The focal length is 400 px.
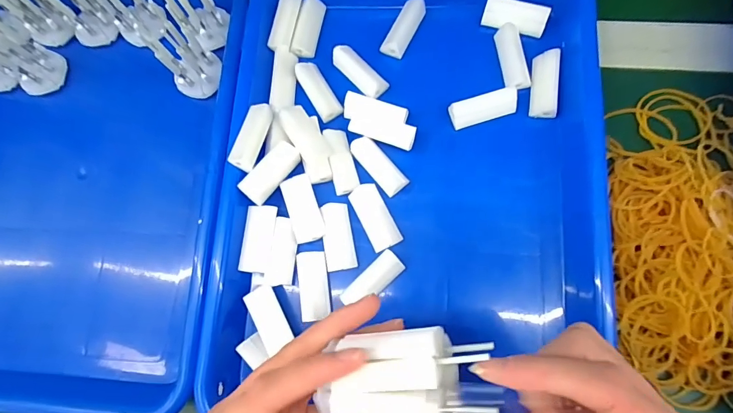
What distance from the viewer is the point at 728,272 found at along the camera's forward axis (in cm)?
24.2

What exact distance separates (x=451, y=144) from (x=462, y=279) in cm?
9.5

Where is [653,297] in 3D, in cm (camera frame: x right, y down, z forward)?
(17.1, 5.4, 23.6)

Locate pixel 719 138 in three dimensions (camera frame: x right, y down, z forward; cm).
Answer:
(24.8, -4.7, 27.8)

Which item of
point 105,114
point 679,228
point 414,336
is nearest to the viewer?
point 414,336

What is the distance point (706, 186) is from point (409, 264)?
0.19 m

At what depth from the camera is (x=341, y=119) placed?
296 mm

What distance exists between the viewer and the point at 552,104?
278 millimetres

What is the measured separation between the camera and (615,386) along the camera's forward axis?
13.6cm

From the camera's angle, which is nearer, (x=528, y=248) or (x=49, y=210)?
(x=528, y=248)

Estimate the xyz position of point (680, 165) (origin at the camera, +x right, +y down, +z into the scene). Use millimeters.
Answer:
(203, -26, 256)

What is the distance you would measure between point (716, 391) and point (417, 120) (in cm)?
25.5

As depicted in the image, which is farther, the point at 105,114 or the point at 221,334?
the point at 105,114

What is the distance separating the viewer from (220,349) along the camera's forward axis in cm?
25.4

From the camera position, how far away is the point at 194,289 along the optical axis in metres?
0.26

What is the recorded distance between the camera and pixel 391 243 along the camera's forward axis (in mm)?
272

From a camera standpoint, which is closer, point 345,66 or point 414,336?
point 414,336

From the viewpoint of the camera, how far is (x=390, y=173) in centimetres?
28.2

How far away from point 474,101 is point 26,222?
35.0cm

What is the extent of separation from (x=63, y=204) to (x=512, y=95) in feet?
1.13

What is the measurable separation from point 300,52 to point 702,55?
0.29 meters

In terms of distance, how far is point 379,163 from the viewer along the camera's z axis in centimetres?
28.4

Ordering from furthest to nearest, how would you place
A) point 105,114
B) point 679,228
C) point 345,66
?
point 105,114 > point 345,66 > point 679,228
